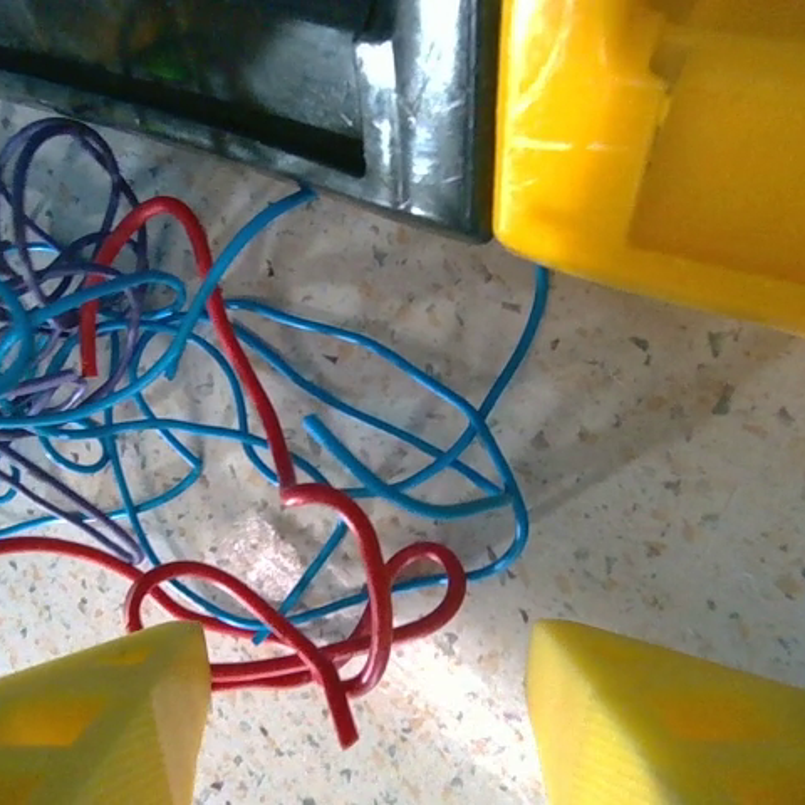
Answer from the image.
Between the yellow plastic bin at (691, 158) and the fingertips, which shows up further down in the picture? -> the fingertips
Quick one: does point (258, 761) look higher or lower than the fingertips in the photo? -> lower
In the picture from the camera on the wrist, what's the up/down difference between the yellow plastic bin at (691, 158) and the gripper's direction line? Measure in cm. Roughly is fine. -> up 7 cm
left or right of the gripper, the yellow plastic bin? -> right
